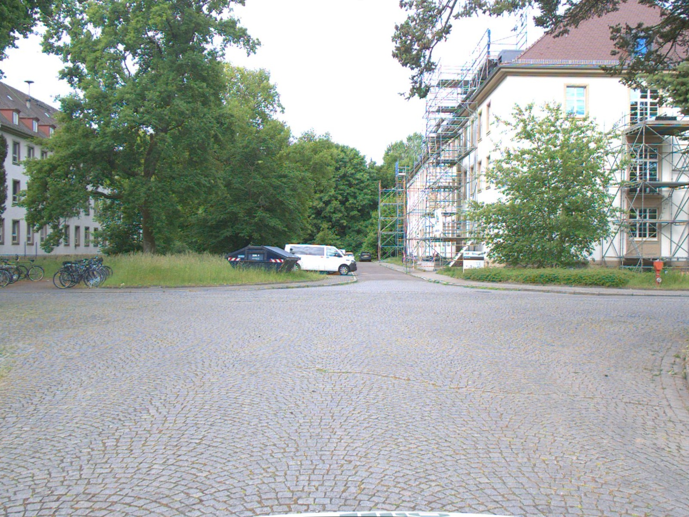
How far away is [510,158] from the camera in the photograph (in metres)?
38.1

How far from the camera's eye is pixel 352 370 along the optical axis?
8.96 metres

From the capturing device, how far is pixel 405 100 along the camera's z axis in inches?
502

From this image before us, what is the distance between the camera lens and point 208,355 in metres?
10.3

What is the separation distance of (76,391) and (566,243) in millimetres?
37840

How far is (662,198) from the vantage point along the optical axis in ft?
137

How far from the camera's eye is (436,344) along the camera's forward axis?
11520 mm

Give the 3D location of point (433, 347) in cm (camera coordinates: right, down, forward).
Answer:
(144, 137, 1125)

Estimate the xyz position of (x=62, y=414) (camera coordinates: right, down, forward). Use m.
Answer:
(-2.71, 1.43, 6.75)

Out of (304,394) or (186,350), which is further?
(186,350)

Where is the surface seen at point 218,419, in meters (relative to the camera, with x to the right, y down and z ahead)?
(-1.15, 1.40, 6.37)

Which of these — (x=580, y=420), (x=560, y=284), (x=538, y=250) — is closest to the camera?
(x=580, y=420)

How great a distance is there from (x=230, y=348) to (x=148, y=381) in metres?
2.79

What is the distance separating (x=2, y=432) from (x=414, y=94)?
894 cm

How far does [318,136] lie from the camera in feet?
253

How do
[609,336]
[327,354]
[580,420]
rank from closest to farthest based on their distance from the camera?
[580,420] → [327,354] → [609,336]

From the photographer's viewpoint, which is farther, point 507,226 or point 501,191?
point 501,191

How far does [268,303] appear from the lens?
785 inches

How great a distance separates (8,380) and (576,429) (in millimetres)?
6701

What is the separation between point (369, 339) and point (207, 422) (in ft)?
19.7

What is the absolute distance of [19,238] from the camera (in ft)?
214

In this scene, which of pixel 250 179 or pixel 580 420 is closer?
pixel 580 420

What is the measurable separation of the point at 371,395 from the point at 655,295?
20.9m
